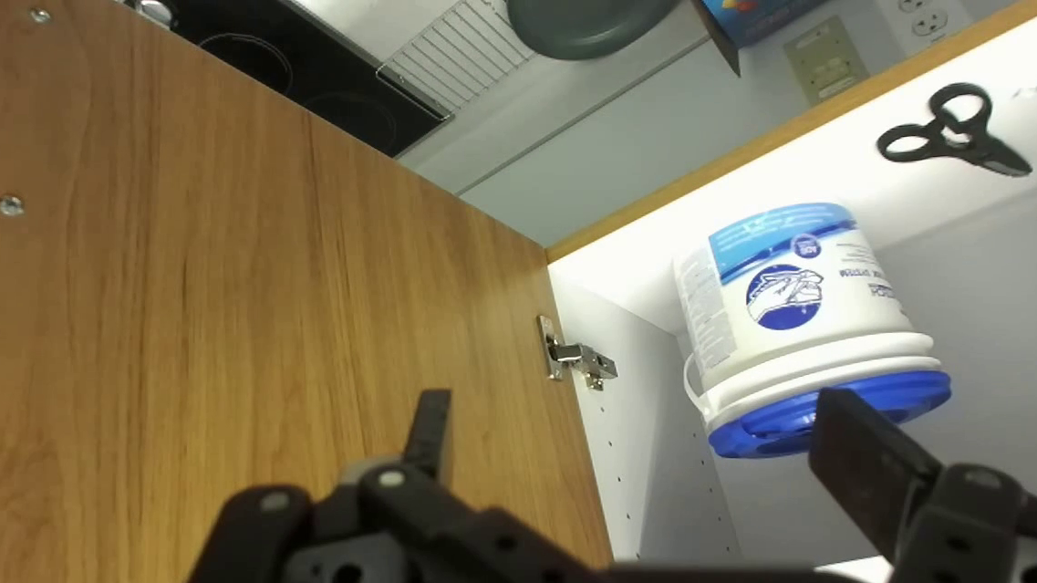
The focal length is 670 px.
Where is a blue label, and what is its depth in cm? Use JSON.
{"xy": [752, 240], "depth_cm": 59.2}
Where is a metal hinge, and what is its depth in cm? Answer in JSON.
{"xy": [578, 357], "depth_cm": 56.8}
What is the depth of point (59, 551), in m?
0.228
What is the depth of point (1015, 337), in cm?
62.8
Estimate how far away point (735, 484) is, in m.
0.756
